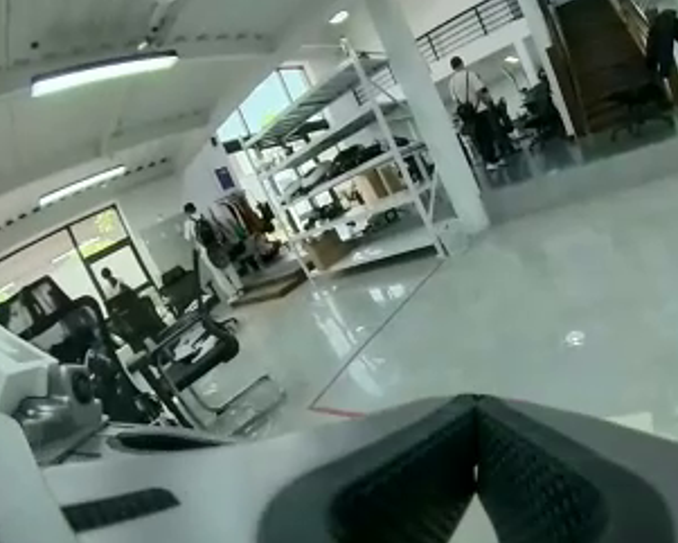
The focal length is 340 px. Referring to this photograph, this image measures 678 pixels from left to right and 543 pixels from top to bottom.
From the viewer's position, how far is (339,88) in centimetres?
315.6

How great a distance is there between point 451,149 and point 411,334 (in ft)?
6.02

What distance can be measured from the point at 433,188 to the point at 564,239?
1.39 meters

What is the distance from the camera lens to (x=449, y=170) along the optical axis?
2897 millimetres

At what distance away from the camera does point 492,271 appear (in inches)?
80.51

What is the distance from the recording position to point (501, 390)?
1111mm

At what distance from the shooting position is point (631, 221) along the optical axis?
1498mm

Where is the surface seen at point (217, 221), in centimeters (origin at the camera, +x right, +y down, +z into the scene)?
(-218.8, -83.9, 636.8)

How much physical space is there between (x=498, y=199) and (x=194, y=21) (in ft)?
10.69

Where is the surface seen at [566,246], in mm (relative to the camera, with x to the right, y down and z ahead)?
(1355, -133, 1740)

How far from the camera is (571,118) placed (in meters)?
3.32

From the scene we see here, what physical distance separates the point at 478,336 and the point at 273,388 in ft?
4.47

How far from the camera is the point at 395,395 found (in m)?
1.49

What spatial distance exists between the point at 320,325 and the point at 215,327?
1074 mm

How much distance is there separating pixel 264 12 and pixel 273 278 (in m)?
3.60

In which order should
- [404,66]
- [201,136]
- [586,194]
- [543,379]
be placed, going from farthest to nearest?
[201,136]
[404,66]
[586,194]
[543,379]

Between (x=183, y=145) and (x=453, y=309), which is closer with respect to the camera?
(x=453, y=309)

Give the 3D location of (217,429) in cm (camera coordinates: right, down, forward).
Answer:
(-78.6, 95.1, 214.6)

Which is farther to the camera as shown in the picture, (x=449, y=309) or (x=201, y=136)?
(x=201, y=136)

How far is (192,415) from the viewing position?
1827 millimetres

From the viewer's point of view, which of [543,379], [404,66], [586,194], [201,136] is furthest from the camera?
[201,136]

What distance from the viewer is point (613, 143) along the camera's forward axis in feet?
7.56

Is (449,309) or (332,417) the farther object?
(449,309)
